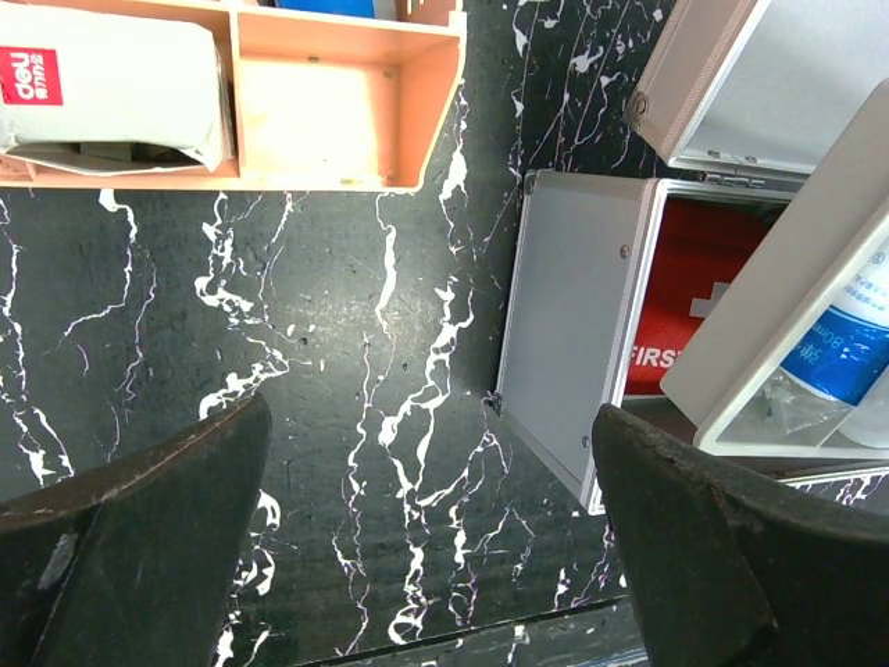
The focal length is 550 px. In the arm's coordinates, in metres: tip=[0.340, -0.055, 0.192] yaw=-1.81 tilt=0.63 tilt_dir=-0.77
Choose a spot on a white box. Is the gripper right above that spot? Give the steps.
White box: at (88, 77)
Going straight down, the gripper lands at: (325, 271)
Gap right in the image ≈ -0.073 m
Gap up in the image ≈ 0.083 m
Image right, in the arm's axes = (cos(yaw), sin(yaw)) = (cos(-1.81), sin(-1.81)) = (-0.237, -0.972)
Image up, in the arm's axes = (-sin(yaw), cos(yaw)) = (0.972, -0.237)
Move = gap right × image right + gap up × image up = -0.073 × (-0.237, -0.972) + 0.083 × (0.972, -0.237) = (0.098, 0.051) m
Goal = tip + move = (0.340, -0.055) + (0.098, 0.051) = (0.438, -0.004) m
Distance to move = √(0.098² + 0.051²) = 0.110 m
Lined up (within 0.02 m)? 0.110 ≥ 0.02, so no
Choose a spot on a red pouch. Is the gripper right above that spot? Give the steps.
Red pouch: at (704, 242)
Going straight down, the gripper lands at: (325, 271)
Gap right in the image ≈ 0.229 m
Gap up in the image ≈ 0.010 m
Image right, in the arm's axes = (cos(yaw), sin(yaw)) = (cos(-1.81), sin(-1.81)) = (-0.237, -0.972)
Image up, in the arm's axes = (-sin(yaw), cos(yaw)) = (0.972, -0.237)
Move = gap right × image right + gap up × image up = 0.229 × (-0.237, -0.972) + 0.010 × (0.972, -0.237) = (-0.045, -0.225) m
Goal = tip + move = (0.340, -0.055) + (-0.045, -0.225) = (0.295, -0.280) m
Distance to move = √((-0.045)² + (-0.225)²) = 0.229 m
Lined up (within 0.02 m)? 0.229 ≥ 0.02, so no
